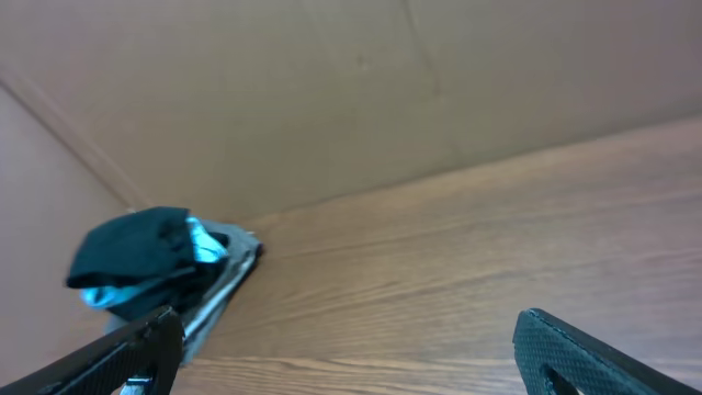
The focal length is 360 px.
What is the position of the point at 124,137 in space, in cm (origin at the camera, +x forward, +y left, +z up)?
(83.6, 52.9, 13.8)

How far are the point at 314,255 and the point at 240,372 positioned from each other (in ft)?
0.754

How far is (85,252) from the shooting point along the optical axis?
1.926 ft

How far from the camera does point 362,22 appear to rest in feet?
1.863

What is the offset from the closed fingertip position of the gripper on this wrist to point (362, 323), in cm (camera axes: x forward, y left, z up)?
(39.9, -2.1, -14.2)

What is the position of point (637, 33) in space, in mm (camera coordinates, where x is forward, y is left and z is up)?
(497, -409, 229)

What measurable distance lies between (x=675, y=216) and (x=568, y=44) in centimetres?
27.8

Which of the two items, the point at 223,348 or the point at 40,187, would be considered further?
the point at 40,187

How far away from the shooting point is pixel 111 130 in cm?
83.1

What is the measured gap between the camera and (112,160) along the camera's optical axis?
2.952 ft

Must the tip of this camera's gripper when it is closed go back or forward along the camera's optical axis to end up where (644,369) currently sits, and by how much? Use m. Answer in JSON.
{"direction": "back", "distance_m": 0.034}

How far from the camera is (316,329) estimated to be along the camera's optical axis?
20.45 inches

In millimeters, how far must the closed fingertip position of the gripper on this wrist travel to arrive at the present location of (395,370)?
369

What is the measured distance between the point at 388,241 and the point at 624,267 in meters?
0.318

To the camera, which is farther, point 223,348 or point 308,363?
point 223,348

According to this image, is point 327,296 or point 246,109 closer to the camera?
point 327,296

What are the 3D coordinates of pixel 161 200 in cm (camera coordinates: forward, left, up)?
(95.3, 50.0, -1.2)

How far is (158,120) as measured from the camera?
78.1 cm

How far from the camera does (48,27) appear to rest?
694 millimetres

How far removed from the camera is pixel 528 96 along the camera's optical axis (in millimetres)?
581

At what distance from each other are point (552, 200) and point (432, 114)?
0.798 ft

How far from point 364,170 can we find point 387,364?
1.330 feet

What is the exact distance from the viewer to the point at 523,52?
54.4 centimetres

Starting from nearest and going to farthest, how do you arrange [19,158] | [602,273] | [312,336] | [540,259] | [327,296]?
[602,273]
[540,259]
[312,336]
[327,296]
[19,158]

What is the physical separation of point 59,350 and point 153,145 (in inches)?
20.03

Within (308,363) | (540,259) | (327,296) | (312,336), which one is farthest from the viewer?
(327,296)

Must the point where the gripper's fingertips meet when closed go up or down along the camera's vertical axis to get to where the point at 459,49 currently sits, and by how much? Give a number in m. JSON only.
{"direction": "up", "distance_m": 0.267}
